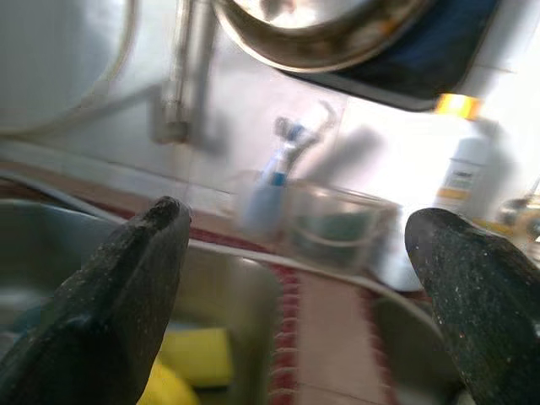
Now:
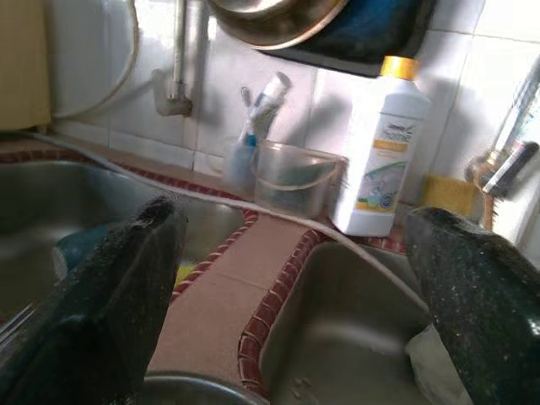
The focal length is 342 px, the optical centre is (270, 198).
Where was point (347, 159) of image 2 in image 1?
[397, 207]
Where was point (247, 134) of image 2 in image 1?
[274, 172]
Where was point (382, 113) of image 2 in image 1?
[453, 159]
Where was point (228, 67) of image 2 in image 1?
[239, 86]
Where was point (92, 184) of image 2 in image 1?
[53, 230]
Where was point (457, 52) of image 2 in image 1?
[500, 91]
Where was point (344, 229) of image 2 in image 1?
[393, 284]
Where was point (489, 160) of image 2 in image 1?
[532, 206]
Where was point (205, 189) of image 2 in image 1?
[214, 236]
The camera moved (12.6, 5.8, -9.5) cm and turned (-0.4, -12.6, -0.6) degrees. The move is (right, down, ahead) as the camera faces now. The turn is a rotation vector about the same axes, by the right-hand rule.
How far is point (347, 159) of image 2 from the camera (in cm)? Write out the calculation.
Same point in image 1: (397, 207)
Lens distortion: small
Corrected for the turn = (397, 207) rotated by (0.4, 12.6, 0.6) degrees = (492, 207)
Parallax in x = 492 - 347 = 145 px
Pixels from centre = 492 - 270 = 222 px
Depth = (focal length * move right - pixels from centre * move ahead) / parallax = (342 * 12.6 - 222 * (-9.5)) / 145 = (4309.2 - (-2109)) / 145 = 6418.2 / 145 = 44.3 cm
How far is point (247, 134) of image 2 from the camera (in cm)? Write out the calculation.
Same point in image 1: (274, 172)
Lens distortion: small
Corrected for the turn = (274, 172) rotated by (0.4, 12.6, 0.6) degrees = (351, 169)
Parallax in x = 351 - 247 = 104 px
Pixels from centre = 351 - 270 = 81 px
Depth = (focal length * move right - pixels from centre * move ahead) / parallax = (342 * 12.6 - 81 * (-9.5)) / 104 = (4309.2 - (-769.5)) / 104 = 5078.7 / 104 = 48.8 cm
